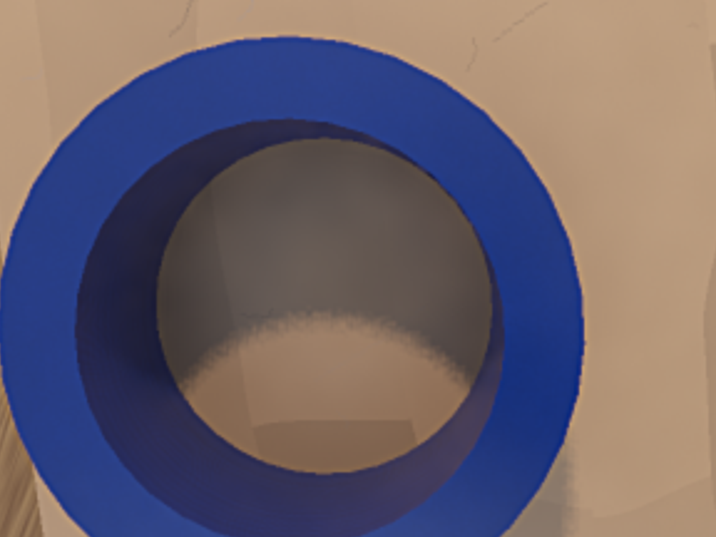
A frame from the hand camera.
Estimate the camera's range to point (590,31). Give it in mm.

209

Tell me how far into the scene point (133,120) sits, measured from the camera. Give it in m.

0.171

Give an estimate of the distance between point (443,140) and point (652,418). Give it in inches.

3.5

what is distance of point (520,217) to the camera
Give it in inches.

6.5

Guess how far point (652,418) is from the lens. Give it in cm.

21.3

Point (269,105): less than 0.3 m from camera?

Yes.

